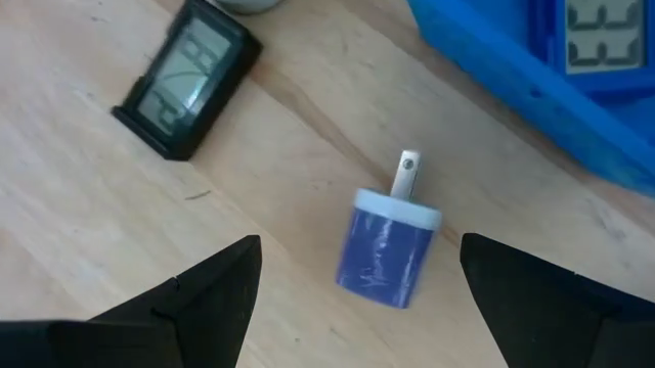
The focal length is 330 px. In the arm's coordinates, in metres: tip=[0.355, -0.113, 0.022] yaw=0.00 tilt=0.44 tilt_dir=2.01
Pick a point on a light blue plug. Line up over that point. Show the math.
Light blue plug: pixel (389, 245)
Where the gripper would land: (360, 244)
Offset right in the picture ≈ 0.010 m
Offset up in the picture ≈ 0.001 m
Picture right, in the arm's axes = (cos(yaw), sin(yaw)) = (cos(0.00), sin(0.00)) = (1.000, 0.000)
Picture up, in the arm's axes = (-sin(yaw), cos(yaw)) = (0.000, 1.000)
Move = offset right × picture right + offset up × picture up = 0.010 × (1.000, 0.000) + 0.001 × (0.000, 1.000) = (0.010, 0.001) m
Goal = tip + move = (0.355, -0.113) + (0.010, 0.001) = (0.365, -0.112) m
Distance to move = √(0.010² + 0.001²) = 0.010 m
Lined up already (within 0.02 m)? 0.010 < 0.02, so yes
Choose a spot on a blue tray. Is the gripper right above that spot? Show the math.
Blue tray: pixel (522, 71)
Where the gripper would land: (360, 244)
Offset right in the picture ≈ 0.039 m
Offset up in the picture ≈ 0.043 m
Picture right, in the arm's axes = (cos(yaw), sin(yaw)) = (cos(0.00), sin(0.00)) = (1.000, 0.000)
Picture up, in the arm's axes = (-sin(yaw), cos(yaw)) = (0.000, 1.000)
Move = offset right × picture right + offset up × picture up = 0.039 × (1.000, 0.000) + 0.043 × (0.000, 1.000) = (0.039, 0.043) m
Goal = tip + move = (0.355, -0.113) + (0.039, 0.043) = (0.394, -0.070) m
Distance to move = √(0.039² + 0.043²) = 0.058 m
Lined up (within 0.02 m)? 0.058 ≥ 0.02, so no
